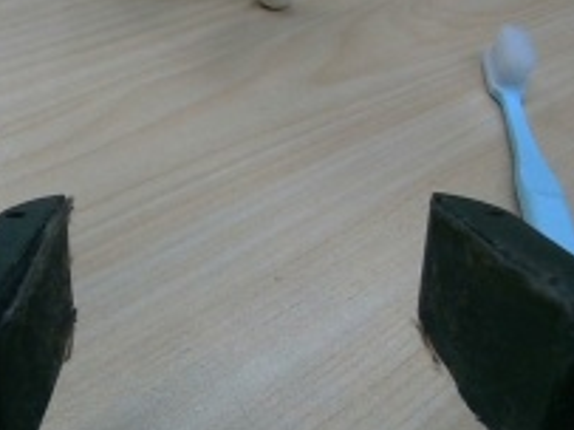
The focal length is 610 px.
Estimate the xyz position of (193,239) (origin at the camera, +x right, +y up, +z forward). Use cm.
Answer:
(-2.4, -0.6, 15.8)

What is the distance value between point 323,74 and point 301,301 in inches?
4.04

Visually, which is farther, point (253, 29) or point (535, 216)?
point (253, 29)

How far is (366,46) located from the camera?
0.809 feet

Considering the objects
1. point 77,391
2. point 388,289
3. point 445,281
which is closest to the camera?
point 445,281

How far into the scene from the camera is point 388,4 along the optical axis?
27.4cm

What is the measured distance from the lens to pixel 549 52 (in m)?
0.270

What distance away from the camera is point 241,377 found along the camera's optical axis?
13.4 cm

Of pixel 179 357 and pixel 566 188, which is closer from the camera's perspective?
pixel 179 357

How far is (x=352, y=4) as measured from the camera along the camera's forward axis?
268 millimetres

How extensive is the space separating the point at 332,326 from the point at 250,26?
13.8cm

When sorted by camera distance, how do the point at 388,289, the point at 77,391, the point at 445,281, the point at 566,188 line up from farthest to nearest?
the point at 566,188 → the point at 388,289 → the point at 77,391 → the point at 445,281

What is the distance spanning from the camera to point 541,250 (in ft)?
0.276

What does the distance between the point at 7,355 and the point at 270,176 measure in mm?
122

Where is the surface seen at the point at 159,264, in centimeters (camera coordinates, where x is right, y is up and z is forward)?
(-3.2, -1.2, 15.0)

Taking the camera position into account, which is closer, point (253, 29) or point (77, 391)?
point (77, 391)

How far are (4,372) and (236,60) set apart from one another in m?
0.173

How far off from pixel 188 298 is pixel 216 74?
0.314ft

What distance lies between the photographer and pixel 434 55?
0.252m

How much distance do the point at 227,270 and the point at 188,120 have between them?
0.197ft

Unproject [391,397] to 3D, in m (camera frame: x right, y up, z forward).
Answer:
(0.022, -0.040, 0.140)

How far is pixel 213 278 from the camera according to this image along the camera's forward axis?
15.1cm

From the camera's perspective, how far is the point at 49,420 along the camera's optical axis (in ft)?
0.389
